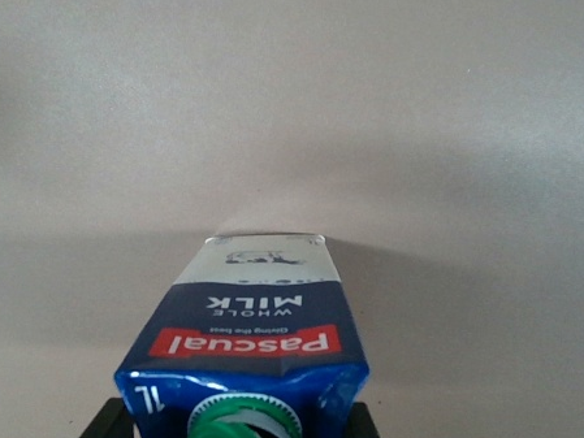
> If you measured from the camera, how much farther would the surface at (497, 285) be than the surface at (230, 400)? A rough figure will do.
Roughly 8 inches farther from the camera.
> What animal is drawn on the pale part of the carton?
A cow
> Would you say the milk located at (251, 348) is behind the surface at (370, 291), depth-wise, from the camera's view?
no
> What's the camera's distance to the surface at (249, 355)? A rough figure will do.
The surface at (249, 355) sits about 5 inches away.
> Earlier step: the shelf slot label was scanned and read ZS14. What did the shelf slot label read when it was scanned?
The shelf slot label read ZS14.
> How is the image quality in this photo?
The photo is somewhat soft and grainy, with dim lighting and faint shadows.
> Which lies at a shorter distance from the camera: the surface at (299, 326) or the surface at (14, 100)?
I'd say the surface at (299, 326).
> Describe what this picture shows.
A blue and white carton of Pascual whole milk with a green cap lies on a plain beige surface, with dark gripper fingers at the bottom edge.
